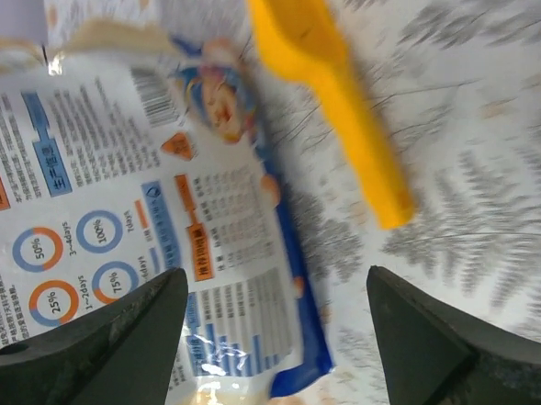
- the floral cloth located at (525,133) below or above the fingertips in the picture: above
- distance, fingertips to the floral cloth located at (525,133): 6.6 inches
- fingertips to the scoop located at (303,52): 6.6 inches
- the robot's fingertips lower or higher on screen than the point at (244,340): higher
